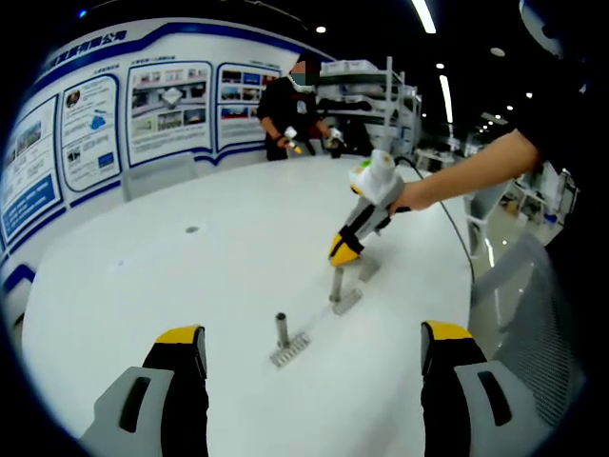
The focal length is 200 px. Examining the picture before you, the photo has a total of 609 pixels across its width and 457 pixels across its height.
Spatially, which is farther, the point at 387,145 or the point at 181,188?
the point at 387,145

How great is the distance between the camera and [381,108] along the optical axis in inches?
81.66

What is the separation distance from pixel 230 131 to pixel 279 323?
7.875ft

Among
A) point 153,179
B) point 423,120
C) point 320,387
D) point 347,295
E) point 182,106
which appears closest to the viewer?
point 320,387

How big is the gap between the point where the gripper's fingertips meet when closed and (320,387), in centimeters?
12.0

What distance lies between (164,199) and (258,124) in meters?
2.011

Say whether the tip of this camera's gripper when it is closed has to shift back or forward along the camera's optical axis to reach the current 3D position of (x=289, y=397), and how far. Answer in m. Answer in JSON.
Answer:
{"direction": "forward", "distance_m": 0.043}

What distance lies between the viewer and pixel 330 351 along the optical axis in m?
0.212

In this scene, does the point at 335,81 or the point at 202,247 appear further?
the point at 335,81

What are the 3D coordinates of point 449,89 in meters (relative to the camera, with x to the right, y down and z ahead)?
(3.428, -3.515, 3.095)

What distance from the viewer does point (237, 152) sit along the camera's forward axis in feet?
7.249

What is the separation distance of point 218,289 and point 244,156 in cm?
237.3

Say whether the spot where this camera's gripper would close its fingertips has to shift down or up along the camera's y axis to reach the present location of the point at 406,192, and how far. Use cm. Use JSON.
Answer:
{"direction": "up", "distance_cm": 12.3}

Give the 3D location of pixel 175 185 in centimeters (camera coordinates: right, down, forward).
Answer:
(-68.4, -24.4, 84.3)

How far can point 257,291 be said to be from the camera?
29.5cm

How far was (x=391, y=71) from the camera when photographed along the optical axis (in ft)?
4.987

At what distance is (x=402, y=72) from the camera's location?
1.788 metres

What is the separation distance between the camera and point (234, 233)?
0.444 m

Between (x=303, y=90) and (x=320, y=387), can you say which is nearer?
(x=320, y=387)

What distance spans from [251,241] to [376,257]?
0.260 meters

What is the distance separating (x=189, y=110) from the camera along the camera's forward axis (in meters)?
1.524

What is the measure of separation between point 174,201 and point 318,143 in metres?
1.339

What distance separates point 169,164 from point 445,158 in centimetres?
525.2

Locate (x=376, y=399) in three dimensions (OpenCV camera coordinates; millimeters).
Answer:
(71, 178, 153)

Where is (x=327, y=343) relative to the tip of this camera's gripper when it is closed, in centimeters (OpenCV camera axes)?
(1.9, 7.7, 10.7)

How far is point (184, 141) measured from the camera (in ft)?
5.365

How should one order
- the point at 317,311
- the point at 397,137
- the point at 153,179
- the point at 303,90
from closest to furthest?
the point at 317,311 < the point at 153,179 < the point at 303,90 < the point at 397,137
